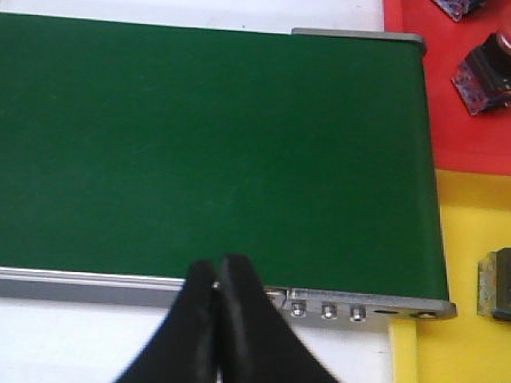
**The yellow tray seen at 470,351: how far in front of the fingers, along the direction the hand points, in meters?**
0.162 m from the fingertips.

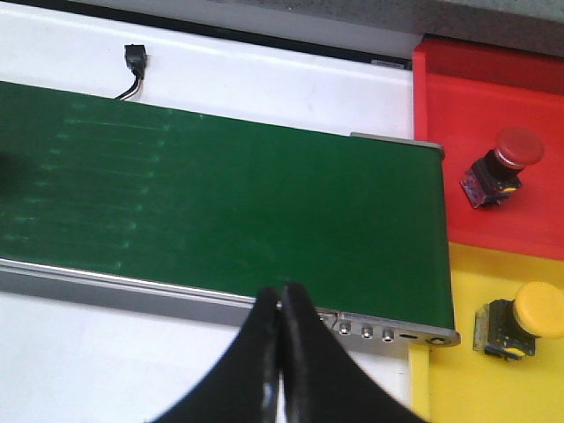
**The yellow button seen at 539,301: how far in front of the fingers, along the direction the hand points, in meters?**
0.149 m from the fingertips.

